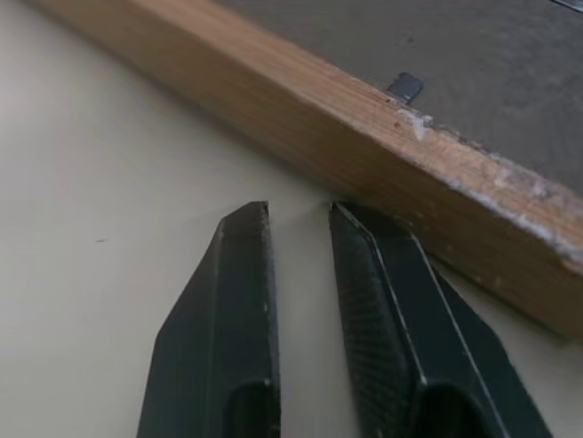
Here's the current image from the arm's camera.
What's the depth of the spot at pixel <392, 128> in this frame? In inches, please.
3.2 in
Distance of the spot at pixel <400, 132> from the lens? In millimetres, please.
82 mm
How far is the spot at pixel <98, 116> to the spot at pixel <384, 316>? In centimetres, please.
7.9 cm
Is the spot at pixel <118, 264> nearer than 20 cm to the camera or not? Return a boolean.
true
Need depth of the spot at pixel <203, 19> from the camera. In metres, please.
0.089 m
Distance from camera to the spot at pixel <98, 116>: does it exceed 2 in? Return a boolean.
true
